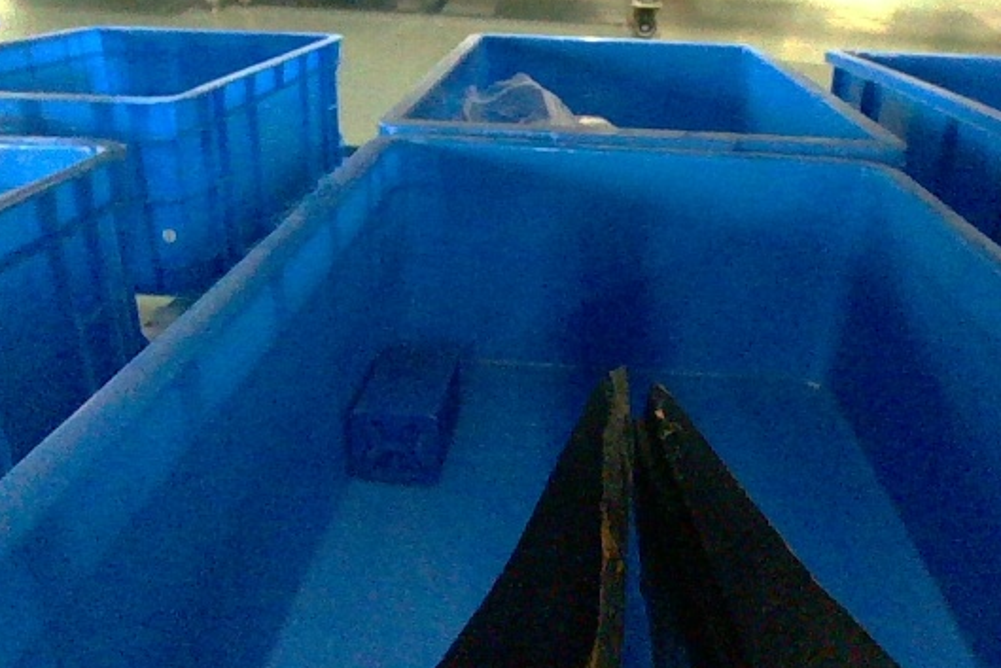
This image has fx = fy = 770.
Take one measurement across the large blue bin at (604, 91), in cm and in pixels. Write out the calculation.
Physical span ≈ 33.9 cm
Opposite edges: (423, 81), (842, 106)
Span in pixels = √((842 - 423)² + (106 - 81)²) = 420 px
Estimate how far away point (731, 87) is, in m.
0.91
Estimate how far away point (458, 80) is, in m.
0.74
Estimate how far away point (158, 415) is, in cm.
21.5
